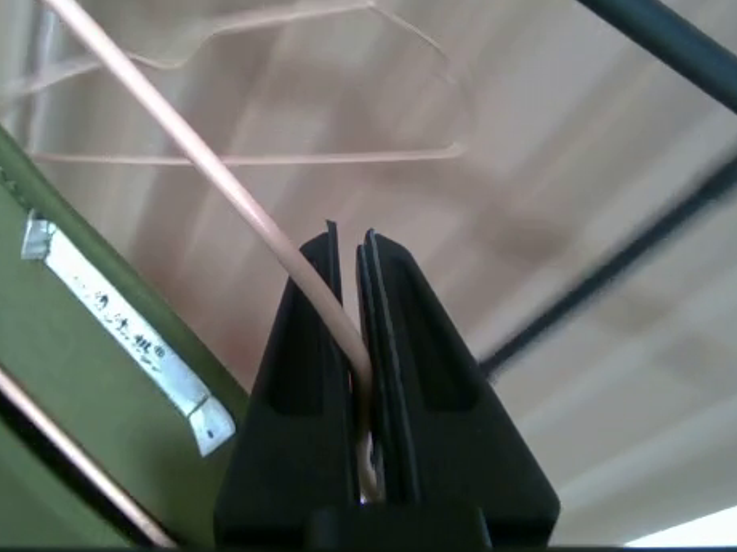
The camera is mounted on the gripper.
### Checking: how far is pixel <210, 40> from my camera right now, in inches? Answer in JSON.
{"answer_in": 24.6}

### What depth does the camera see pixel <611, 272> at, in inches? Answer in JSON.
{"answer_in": 14.3}

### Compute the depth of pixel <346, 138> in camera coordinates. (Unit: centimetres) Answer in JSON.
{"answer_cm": 67.2}

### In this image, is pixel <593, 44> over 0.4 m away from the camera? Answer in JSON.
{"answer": true}

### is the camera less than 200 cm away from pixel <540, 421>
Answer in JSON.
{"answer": true}

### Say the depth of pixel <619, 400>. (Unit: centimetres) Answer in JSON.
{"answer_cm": 87.7}

